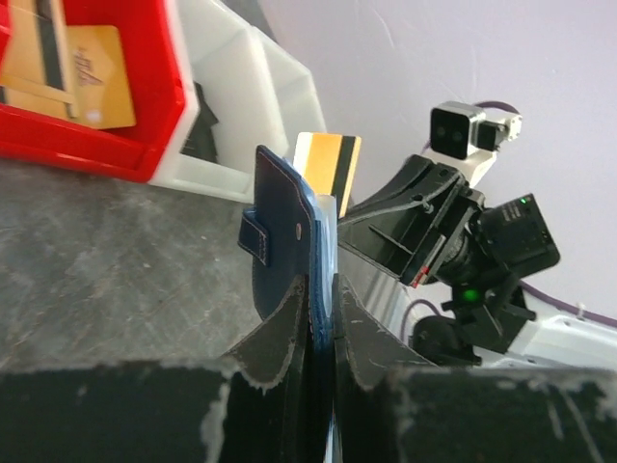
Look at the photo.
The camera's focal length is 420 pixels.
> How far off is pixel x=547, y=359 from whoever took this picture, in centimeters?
41.9
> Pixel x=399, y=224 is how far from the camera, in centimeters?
32.6
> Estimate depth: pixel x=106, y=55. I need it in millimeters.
317
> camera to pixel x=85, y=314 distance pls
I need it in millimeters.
272
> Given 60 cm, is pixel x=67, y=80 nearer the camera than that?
Yep
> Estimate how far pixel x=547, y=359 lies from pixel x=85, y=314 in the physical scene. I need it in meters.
0.425
